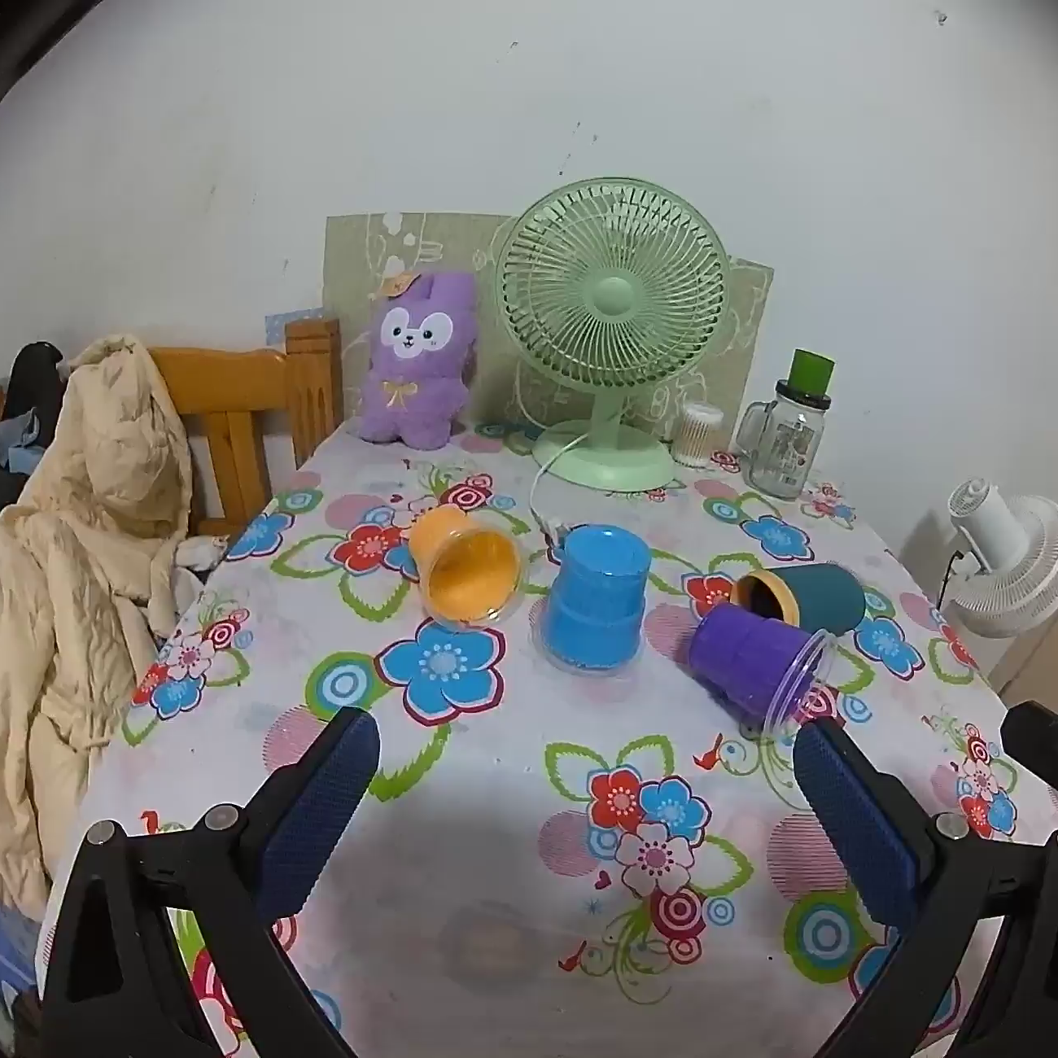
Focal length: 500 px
Query: To pan the camera from the purple plush toy toward the green lid, which way should it not turn, left or right?
Result: left
Query: Poking the green lid so it moves toward the image's vertical centre line: right or left side?
Result: right
Query: Would the blue cup slide through a gap that the purple plush toy only barely fits through?
Result: yes
Query: Were the blue cup swapped with the purple plush toy, would the blue cup move toward the right side of the frame?
Result: no
Query: If the photo were read like a map with north at the top, which of the blue cup or the purple plush toy would be further north?
Result: the purple plush toy
Query: To stretch a string straight from the camera to one object, which needs the longer string, the green lid or the blue cup?
Result: the green lid
